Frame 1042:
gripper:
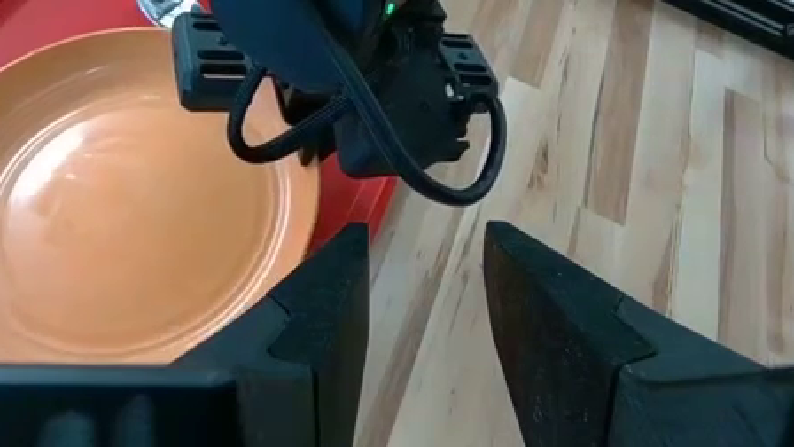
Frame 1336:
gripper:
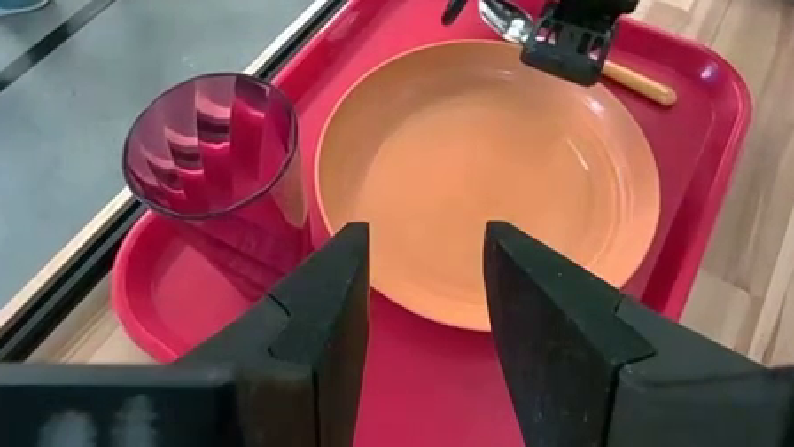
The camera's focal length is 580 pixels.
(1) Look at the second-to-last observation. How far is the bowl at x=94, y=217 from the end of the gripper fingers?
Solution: Approx. 30.3 cm
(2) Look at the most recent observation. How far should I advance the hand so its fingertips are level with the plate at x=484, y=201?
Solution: Approx. 30.6 cm
